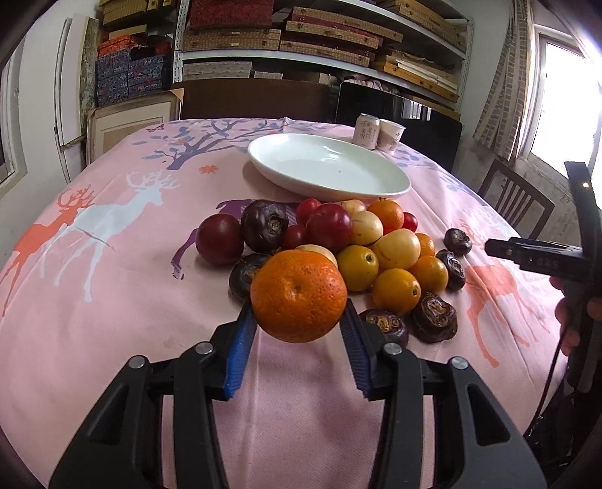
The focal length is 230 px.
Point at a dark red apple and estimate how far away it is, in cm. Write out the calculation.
Location: (220, 243)
Edge pixels: (214, 214), (224, 265)
Size in the image = sqrt((224 - 214)**2 + (265 - 214)**2) = 52 px
Actual size ~ 4.1 cm
Depth = focal length * actual size / size in the image = 230 * 4.1 / 52 = 18.1 cm
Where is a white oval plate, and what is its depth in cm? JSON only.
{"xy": [323, 169], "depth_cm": 36.2}
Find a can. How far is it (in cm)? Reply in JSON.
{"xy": [367, 124], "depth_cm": 50.5}
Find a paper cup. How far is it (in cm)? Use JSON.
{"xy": [391, 131], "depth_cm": 51.2}
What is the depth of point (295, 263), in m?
0.107
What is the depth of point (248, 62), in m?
0.963
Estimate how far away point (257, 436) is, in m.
0.091
